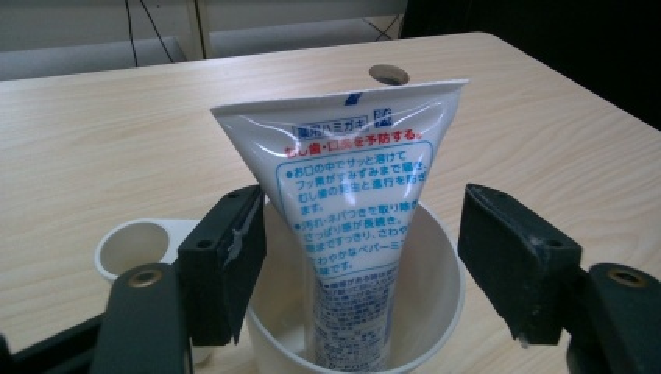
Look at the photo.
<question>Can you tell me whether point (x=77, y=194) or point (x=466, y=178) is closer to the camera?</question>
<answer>Point (x=77, y=194)</answer>
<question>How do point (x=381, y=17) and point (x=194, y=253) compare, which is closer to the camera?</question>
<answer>Point (x=194, y=253)</answer>
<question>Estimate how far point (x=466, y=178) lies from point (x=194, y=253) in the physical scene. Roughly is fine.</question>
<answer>27 centimeters</answer>
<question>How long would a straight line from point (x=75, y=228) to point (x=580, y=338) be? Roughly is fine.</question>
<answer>26 centimeters</answer>
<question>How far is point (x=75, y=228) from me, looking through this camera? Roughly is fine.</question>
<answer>22 centimeters</answer>
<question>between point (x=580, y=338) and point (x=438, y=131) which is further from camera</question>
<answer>Point (x=438, y=131)</answer>
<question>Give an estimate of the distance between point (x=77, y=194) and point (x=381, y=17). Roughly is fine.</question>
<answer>181 centimeters</answer>
